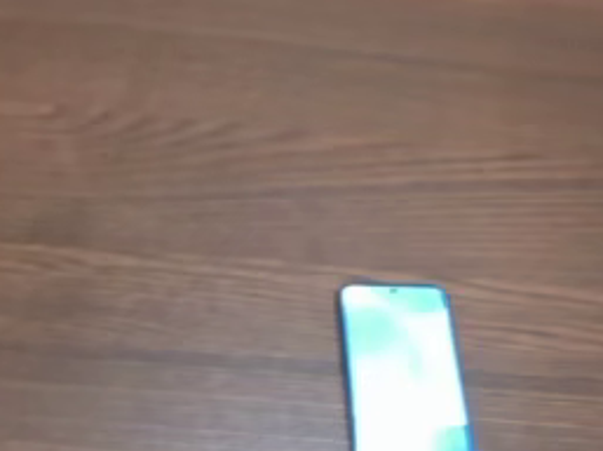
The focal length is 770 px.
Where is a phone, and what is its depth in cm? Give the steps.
Position in the image: (407, 395)
Edges: (350, 407), (463, 396)
Apparent size = sqrt((463 - 350)**2 + (407 - 396)**2) = 114 px
Real size ~ 7.4 cm
Depth = focal length * real size / apparent size = 770 * 7.4 / 114 = 50.0 cm
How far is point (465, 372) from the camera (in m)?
0.507
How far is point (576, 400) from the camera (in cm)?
51.0
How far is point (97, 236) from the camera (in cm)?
51.2
